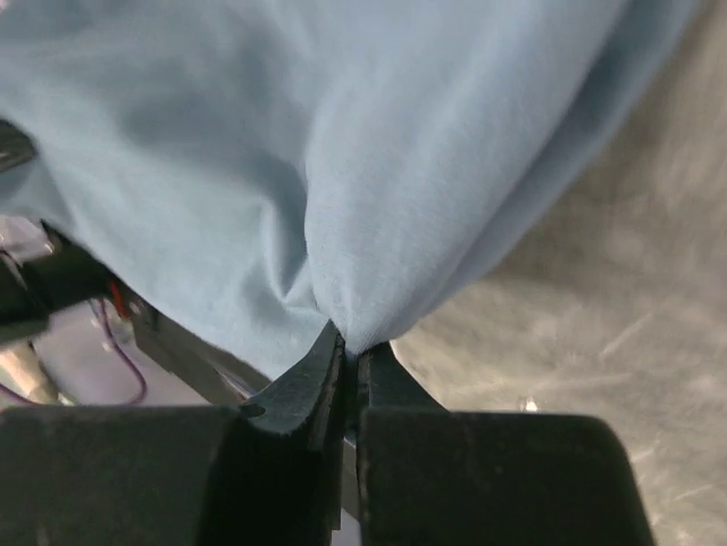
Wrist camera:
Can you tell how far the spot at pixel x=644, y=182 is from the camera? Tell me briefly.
6.7 in, roughly.
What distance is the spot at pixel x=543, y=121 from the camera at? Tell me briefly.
Looks like 5.3 in.
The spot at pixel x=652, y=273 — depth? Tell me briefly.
7.1 in or so.
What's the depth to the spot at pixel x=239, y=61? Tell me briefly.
Estimated at 7.9 in.
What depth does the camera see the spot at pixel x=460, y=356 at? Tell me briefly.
Roughly 9.9 in.
